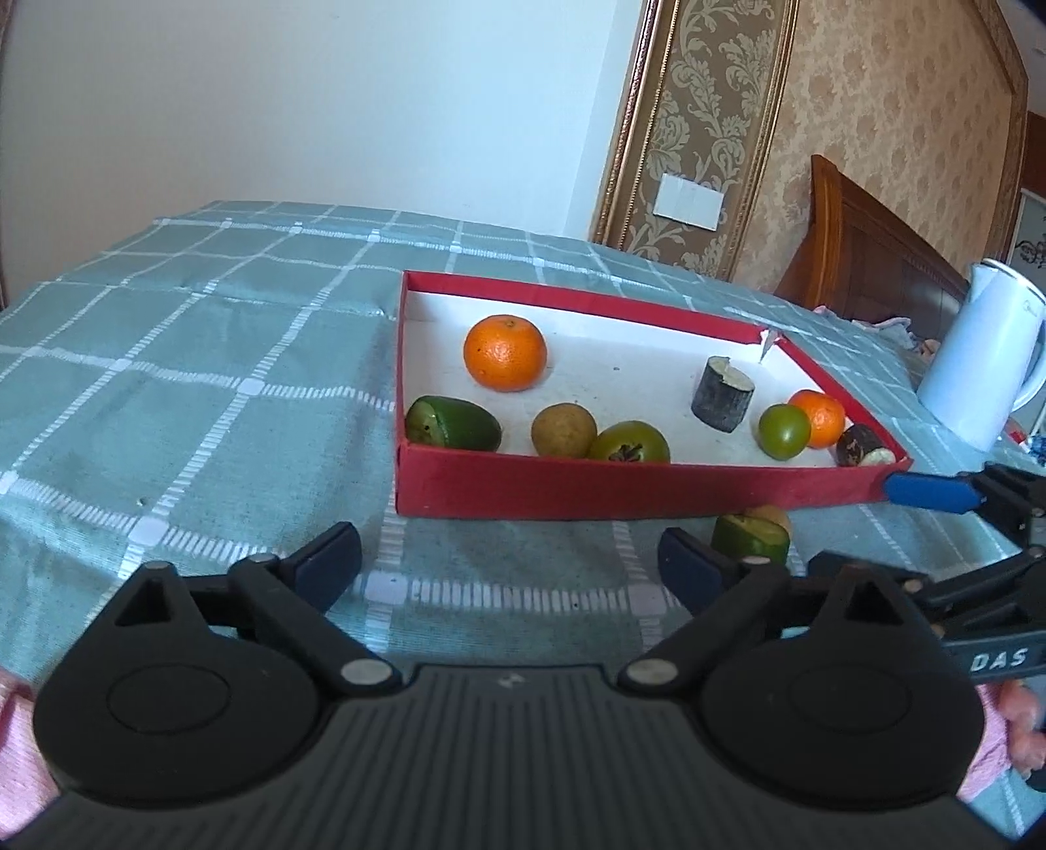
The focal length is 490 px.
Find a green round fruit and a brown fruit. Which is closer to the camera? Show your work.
Green round fruit: pixel (784, 431), depth ≈ 25.2 cm
Brown fruit: pixel (563, 431), depth ≈ 20.1 cm
Depths: 20.1 < 25.2
Answer: brown fruit
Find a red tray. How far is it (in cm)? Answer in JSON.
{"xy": [588, 488], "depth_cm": 17.6}
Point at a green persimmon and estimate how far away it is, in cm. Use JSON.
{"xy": [629, 443], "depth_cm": 18.7}
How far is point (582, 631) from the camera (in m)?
0.146
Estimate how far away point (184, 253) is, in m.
0.368
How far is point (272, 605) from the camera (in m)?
0.075
